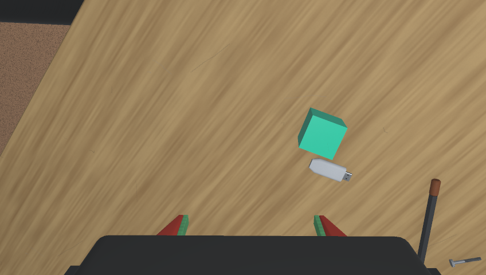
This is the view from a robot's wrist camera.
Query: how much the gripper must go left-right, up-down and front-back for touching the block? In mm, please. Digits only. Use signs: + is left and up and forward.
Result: (-57, 6, 111)
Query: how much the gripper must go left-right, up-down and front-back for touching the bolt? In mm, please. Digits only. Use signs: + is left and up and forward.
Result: (-203, -123, 115)
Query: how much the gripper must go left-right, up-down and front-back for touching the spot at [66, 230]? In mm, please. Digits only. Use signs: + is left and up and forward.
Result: (206, -130, 164)
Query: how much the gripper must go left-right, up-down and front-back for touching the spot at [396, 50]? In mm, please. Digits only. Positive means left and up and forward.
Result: (-118, 69, 137)
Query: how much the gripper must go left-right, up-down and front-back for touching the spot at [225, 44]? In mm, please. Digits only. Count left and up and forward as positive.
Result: (22, 73, 152)
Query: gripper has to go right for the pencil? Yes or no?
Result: yes
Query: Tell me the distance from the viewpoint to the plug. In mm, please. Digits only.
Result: 291
